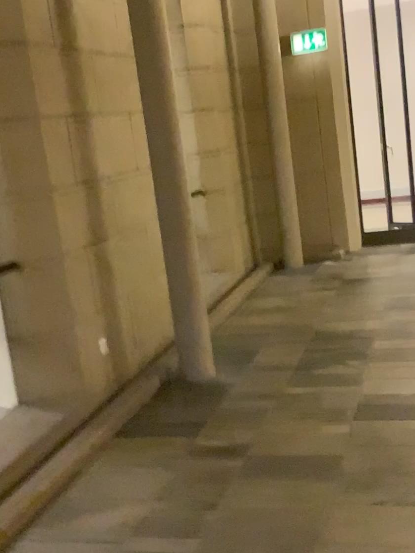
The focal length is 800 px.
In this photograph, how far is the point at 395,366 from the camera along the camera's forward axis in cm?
464

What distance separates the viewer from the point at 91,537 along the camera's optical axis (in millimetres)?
3147

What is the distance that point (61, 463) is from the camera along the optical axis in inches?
149

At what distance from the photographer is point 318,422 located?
4003mm

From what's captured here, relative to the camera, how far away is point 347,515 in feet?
10.1

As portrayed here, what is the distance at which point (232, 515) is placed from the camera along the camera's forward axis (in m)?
3.19

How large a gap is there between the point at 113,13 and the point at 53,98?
75 centimetres

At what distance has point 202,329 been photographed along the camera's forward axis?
499 centimetres

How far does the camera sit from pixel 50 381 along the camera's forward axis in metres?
4.54

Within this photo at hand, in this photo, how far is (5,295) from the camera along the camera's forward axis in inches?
172

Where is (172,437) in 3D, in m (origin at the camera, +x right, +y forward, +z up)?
(-0.17, 4.08, -0.82)

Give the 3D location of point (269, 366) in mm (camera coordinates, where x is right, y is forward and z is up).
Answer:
(385, 4946, -557)

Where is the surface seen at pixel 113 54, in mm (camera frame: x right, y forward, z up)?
(-579, 4895, 1369)
